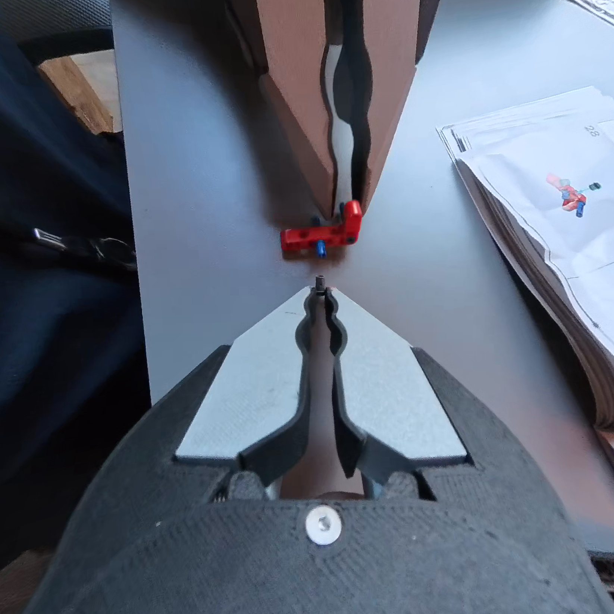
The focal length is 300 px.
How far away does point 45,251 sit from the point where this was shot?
~17.6 cm
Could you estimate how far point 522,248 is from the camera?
~15.9 cm
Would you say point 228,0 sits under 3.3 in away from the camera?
no
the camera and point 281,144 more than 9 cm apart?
yes
